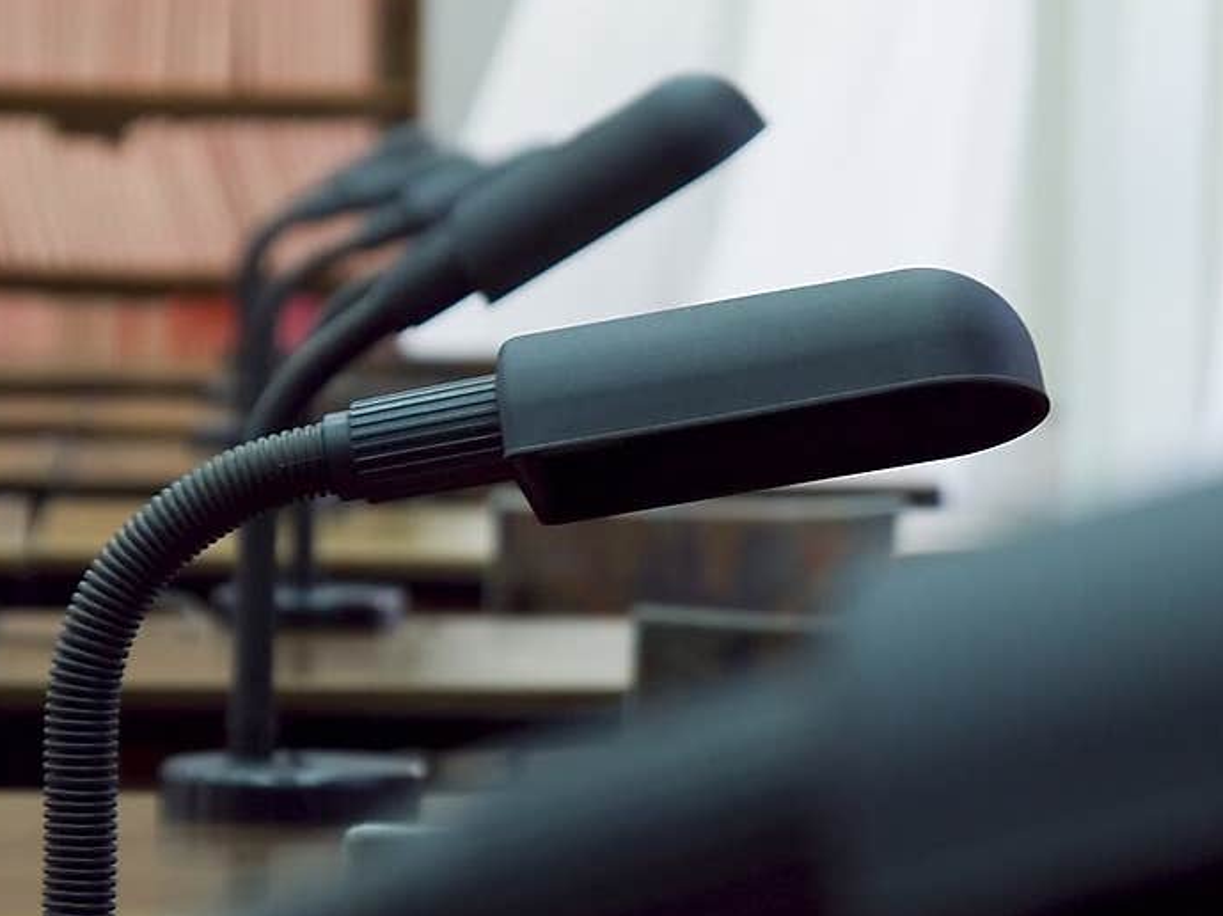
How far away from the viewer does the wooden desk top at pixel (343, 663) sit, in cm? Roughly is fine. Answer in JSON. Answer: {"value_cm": 421}
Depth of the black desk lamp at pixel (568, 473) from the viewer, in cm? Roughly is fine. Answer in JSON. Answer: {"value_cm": 208}
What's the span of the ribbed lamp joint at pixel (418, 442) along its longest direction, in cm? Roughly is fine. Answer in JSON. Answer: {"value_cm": 8}
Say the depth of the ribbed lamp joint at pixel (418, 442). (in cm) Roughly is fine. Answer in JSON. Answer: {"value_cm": 220}
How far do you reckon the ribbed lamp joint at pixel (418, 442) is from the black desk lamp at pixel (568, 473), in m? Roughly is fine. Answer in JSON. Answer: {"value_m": 0.14}
